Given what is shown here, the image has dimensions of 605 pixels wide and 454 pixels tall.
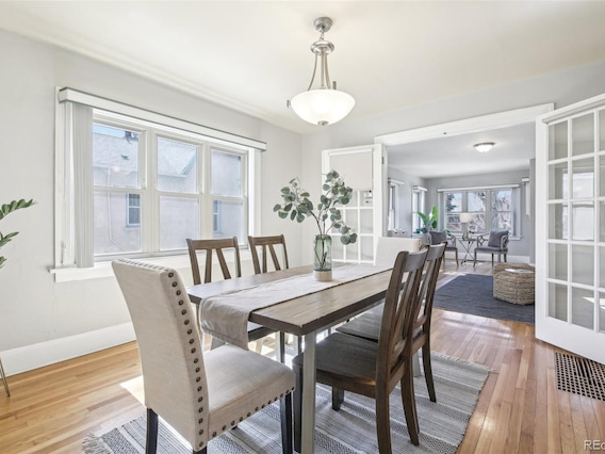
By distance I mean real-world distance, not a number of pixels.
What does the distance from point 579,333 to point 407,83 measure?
104 inches

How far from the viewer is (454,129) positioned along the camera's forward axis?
3351 mm

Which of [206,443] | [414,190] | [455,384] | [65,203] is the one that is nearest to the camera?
[206,443]

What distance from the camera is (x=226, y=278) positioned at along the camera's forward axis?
88.5 inches

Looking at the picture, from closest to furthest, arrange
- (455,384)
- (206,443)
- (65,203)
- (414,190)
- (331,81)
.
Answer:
(206,443), (455,384), (65,203), (331,81), (414,190)

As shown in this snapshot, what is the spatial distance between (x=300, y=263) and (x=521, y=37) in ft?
11.6

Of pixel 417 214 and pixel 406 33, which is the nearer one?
pixel 406 33

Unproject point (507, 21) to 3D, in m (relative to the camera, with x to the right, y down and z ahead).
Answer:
(1.41, -1.40, 2.10)

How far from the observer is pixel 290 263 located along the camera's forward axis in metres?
4.54

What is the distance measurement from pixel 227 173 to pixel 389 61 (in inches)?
87.7

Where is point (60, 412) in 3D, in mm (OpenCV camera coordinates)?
(-1386, 1066, 1845)

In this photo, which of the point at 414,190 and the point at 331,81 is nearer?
the point at 331,81

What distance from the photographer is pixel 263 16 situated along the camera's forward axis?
2093 millimetres

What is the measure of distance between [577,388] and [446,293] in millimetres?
2690

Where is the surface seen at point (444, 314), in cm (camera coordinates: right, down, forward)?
(167, 103, 363)

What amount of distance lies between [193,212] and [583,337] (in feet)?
12.4

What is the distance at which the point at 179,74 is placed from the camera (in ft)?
9.65

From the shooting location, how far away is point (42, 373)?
91.5 inches

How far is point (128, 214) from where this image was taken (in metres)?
3.03

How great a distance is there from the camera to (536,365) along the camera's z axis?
233 cm

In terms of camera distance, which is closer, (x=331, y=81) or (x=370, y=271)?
(x=370, y=271)

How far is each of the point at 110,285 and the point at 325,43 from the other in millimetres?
2647

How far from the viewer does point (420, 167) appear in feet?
25.2
